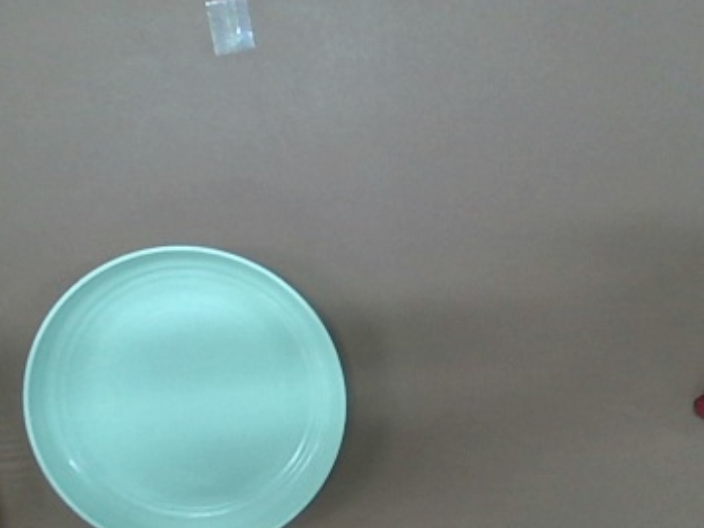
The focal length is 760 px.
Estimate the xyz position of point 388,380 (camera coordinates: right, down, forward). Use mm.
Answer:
(23, 75, 485)

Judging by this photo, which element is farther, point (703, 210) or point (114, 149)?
point (703, 210)

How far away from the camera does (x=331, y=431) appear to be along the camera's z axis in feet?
1.520

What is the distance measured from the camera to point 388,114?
467 millimetres

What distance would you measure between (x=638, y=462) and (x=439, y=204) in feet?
0.718

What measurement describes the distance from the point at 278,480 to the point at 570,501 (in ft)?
0.645

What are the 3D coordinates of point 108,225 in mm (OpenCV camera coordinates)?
(-149, -23, 461)

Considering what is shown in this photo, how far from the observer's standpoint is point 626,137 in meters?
0.479

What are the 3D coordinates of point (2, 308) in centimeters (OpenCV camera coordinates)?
(-21.9, 2.7, 46.2)

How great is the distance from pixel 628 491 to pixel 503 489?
0.278 ft

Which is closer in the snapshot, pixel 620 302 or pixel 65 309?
pixel 65 309

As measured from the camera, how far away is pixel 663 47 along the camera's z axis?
0.474m

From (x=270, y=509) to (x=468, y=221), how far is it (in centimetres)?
22.0

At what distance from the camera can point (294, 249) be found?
0.472 metres

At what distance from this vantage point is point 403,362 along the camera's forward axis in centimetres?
48.5

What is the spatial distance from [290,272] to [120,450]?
0.159 metres

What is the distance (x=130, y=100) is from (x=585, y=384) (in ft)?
1.099

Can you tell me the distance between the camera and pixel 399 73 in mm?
465

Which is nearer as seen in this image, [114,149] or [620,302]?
[114,149]

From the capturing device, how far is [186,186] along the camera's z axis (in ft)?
1.518

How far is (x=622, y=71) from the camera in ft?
1.556
